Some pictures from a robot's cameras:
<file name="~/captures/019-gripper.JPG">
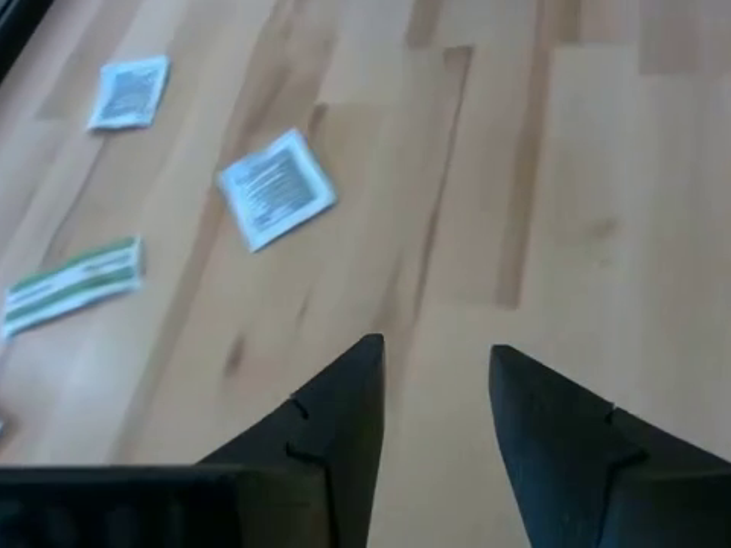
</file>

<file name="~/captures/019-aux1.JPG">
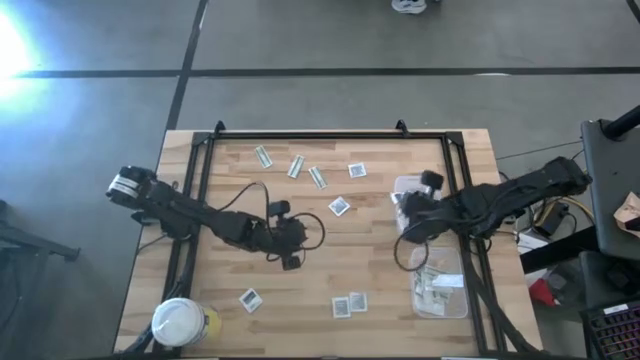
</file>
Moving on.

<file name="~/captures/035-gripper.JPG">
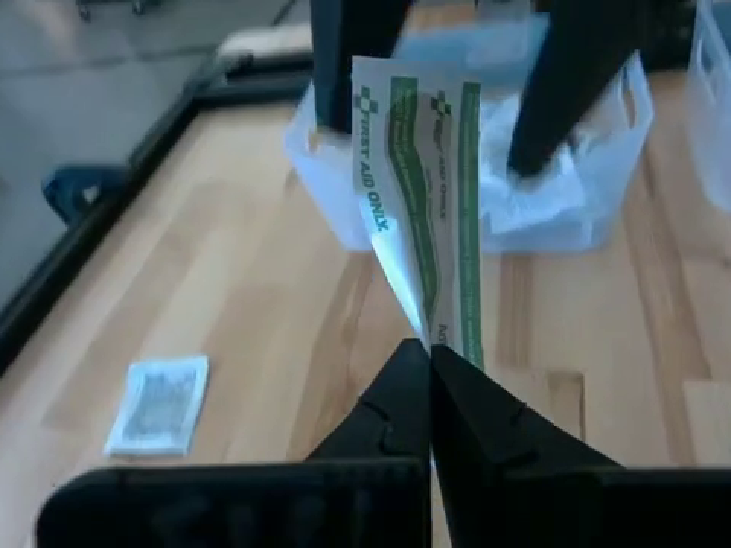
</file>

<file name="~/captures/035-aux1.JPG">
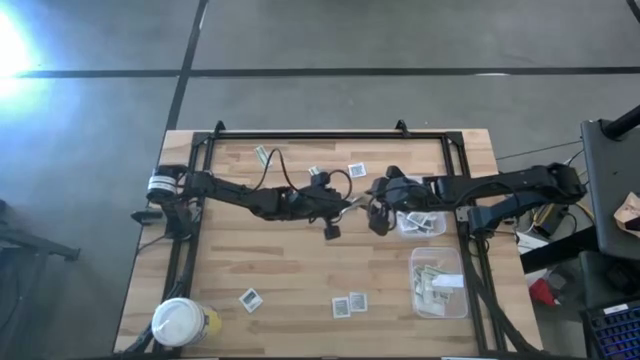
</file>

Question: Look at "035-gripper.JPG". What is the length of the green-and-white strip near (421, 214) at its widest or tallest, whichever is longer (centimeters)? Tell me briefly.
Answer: 5.6 centimeters end to end.

